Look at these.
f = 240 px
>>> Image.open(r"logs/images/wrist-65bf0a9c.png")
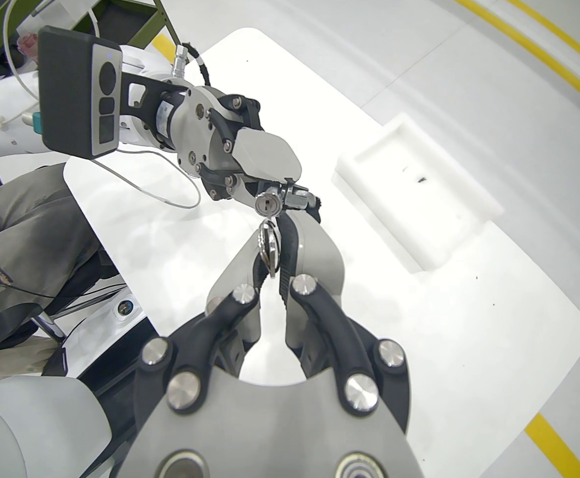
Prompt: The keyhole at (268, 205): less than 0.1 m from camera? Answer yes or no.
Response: No.

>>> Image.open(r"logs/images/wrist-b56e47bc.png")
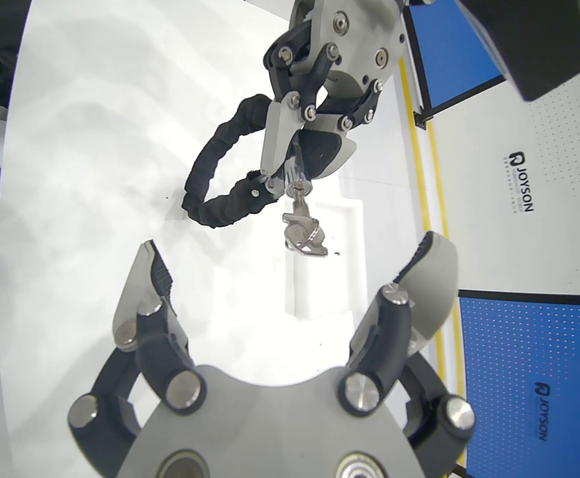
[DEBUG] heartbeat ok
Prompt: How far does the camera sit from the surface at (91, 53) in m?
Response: Around 0.321 m.

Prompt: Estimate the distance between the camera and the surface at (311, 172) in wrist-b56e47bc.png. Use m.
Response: Roughly 0.167 m.

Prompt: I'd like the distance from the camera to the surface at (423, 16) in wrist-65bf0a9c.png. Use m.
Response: 1.296 m, roughly.

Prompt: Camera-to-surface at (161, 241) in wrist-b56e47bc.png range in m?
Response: Its depth is about 0.365 m.

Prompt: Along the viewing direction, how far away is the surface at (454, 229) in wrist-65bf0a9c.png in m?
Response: 0.420 m.

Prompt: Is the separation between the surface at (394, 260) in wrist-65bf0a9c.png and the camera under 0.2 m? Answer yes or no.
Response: No.

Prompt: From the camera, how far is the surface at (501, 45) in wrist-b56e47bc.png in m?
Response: The surface at (501, 45) in wrist-b56e47bc.png sits about 0.081 m away.

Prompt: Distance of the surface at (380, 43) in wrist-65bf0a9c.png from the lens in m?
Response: Its depth is about 1.271 m.

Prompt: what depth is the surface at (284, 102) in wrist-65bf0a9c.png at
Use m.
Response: It's about 0.501 m away.

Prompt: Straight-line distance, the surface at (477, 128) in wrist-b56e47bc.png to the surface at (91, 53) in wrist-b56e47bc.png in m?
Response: 2.491 m or so.

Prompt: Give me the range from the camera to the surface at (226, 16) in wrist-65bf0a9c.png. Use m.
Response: It's about 1.344 m away.

